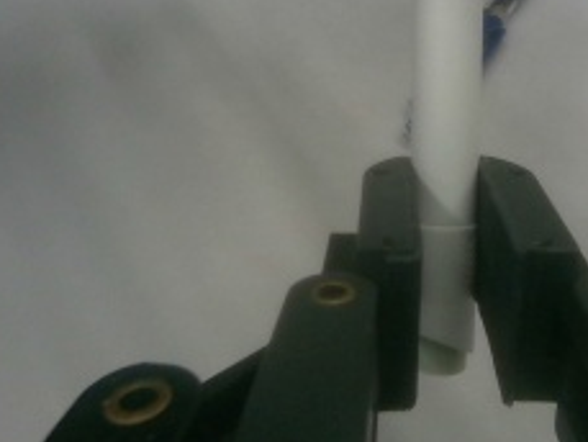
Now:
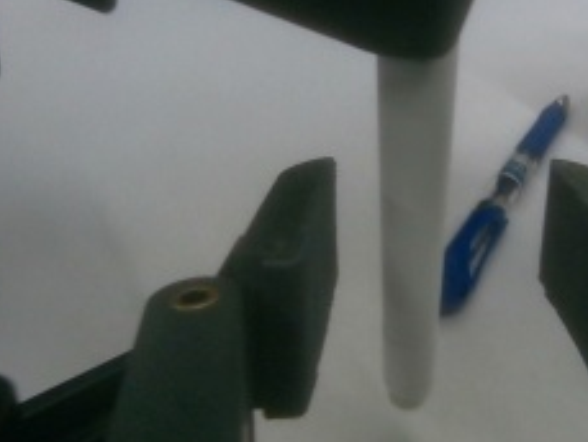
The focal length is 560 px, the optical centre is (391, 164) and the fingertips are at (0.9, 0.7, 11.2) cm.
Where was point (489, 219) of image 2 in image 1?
[486, 29]
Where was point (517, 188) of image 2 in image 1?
out of view
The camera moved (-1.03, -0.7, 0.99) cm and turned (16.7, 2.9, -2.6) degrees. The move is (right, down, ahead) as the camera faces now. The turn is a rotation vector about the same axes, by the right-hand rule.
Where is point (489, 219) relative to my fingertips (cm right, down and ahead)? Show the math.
Match in image 1: (486, 29)
Lens distortion: small
Corrected for the turn = (486, 29) rotated by (-16.7, -2.9, 2.6) degrees = (457, 199)
Disparity in x = 457 - 489 = -32 px
Pixels from centre = 457 - 391 = 66 px
Depth = (focal length * move right - pixels from centre * move ahead) / disparity = (560 * (-1.03) - 66 * 0.99) / (-32) = (-576.8 - 65.34) / (-32) = -642.14 / (-32) = 20.1 cm
Right of the camera = (x - centre x) * depth / focal length = (489 - 391) * 20.1 / 560 = 3.5 cm
Down from the camera = (y - centre y) * depth / focal length = (219 - 164) * 20.1 / 560 = 2.0 cm
From the fingertips = (right, down, depth) - fingertips = (3.5, 2.0, 20.1) - (0.9, 0.7, 11.2) = (2.6, 1.3, 8.9) cm
Would closing now pinch that exact spot? no
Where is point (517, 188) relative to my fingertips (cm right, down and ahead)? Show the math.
Match in image 1: out of view, so can't triangulate
Depth by eye ~ 22.1 cm
Right of the camera = (x - centre x) * depth / focal length = (517 - 391) * 22.1 / 560 = 5.0 cm
Down from the camera = (y - centre y) * depth / focal length = (188 - 164) * 22.1 / 560 = 0.9 cm
From the fingertips = (right, down, depth) - fingertips = (5.0, 0.9, 22.1) - (0.9, 0.7, 11.2) = (4.1, 0.2, 10.9) cm
Would closing now pinch that exact spot? no
